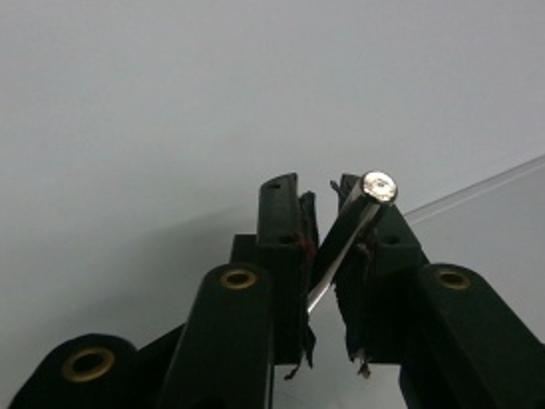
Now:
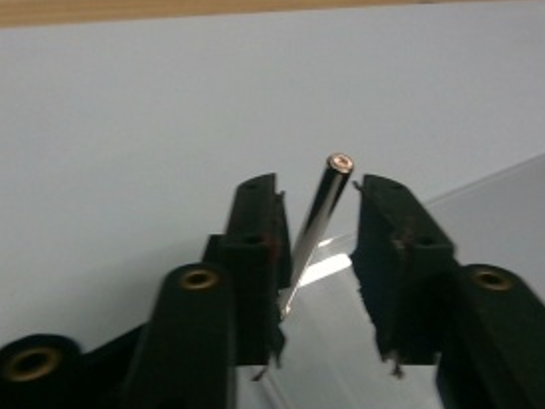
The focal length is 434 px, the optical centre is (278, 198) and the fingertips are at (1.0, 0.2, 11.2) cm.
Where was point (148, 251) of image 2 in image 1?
[157, 230]
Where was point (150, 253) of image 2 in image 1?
[161, 233]
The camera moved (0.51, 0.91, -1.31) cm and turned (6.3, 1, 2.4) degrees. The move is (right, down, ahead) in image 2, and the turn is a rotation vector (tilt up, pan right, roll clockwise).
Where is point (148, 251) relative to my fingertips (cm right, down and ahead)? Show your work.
Match in image 1: (157, 230)
Lens distortion: small
Corrected for the turn = (157, 230) rotated by (-6.3, -1, -2.4) degrees = (149, 284)
Parallax in y = 284 - 251 = 33 px
Pixels from centre = 284 - 198 = 86 px
Depth = (focal length · move down - pixels from centre · move ahead) / parallax = (434 · 0.91 - 86 · (-1.31)) / 33 = (394.94 - (-112.66)) / 33 = 507.6 / 33 = 15.4 cm
Right of the camera = (x - centre x) · depth / focal length = (148 - 278) · 15.4 / 434 = -4.6 cm
Down from the camera = (y - centre y) · depth / focal length = (251 - 198) · 15.4 / 434 = 1.9 cm
From the fingertips = (right, down, depth) - fingertips = (-4.6, 1.9, 15.4) - (1.0, 0.2, 11.2) = (-5.6, 1.7, 4.2) cm
Between the fingers? no
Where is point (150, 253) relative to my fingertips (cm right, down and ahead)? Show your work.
Match in image 1: (161, 233)
Lens distortion: small
Corrected for the turn = (161, 233) rotated by (-6.3, -1, -2.4) degrees = (154, 287)
Parallax in y = 287 - 253 = 34 px
Pixels from centre = 287 - 198 = 89 px
Depth = (focal length · move down - pixels from centre · move ahead) / parallax = (434 · 0.91 - 89 · (-1.31)) / 34 = (394.94 - (-116.59)) / 34 = 511.53 / 34 = 15.0 cm
Right of the camera = (x - centre x) · depth / focal length = (150 - 278) · 15.0 / 434 = -4.4 cm
Down from the camera = (y - centre y) · depth / focal length = (253 - 198) · 15.0 / 434 = 1.9 cm
From the fingertips = (right, down, depth) - fingertips = (-4.4, 1.9, 15.0) - (1.0, 0.2, 11.2) = (-5.4, 1.7, 3.8) cm
Between the fingers? no
